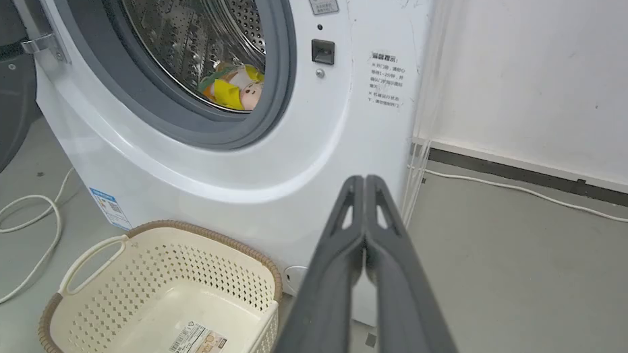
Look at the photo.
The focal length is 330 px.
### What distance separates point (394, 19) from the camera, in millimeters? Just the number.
271

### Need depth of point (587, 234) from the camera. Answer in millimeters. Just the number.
706

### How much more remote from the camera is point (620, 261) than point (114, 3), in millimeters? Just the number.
116

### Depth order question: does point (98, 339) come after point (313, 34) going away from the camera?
Yes

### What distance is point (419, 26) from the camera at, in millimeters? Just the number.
265

